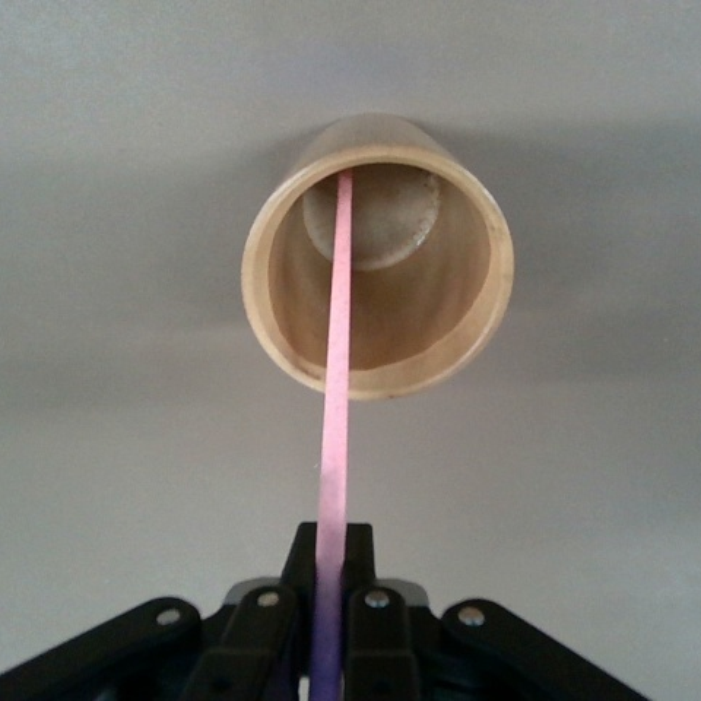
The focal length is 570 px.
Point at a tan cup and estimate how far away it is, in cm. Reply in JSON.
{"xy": [433, 241], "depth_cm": 27.1}
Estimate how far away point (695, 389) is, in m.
0.339
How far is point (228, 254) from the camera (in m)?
0.296
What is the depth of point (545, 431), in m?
0.350
